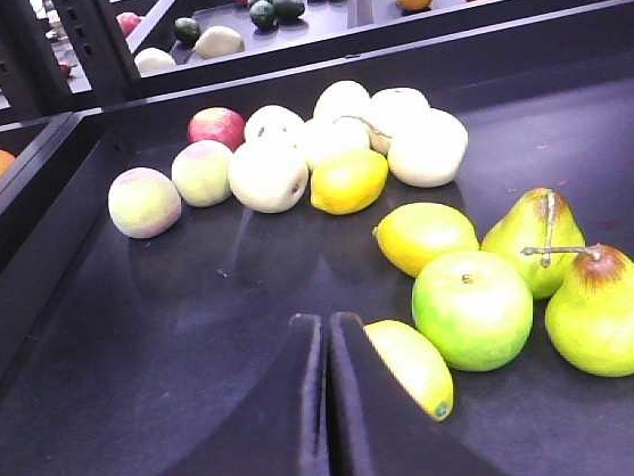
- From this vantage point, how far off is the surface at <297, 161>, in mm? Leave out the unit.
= 597
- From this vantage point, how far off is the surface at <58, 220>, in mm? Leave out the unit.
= 654
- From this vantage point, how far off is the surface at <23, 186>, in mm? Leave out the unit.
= 652
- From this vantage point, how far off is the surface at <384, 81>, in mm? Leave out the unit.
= 783
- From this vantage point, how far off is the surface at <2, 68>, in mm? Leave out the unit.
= 815
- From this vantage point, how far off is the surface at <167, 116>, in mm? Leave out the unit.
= 812
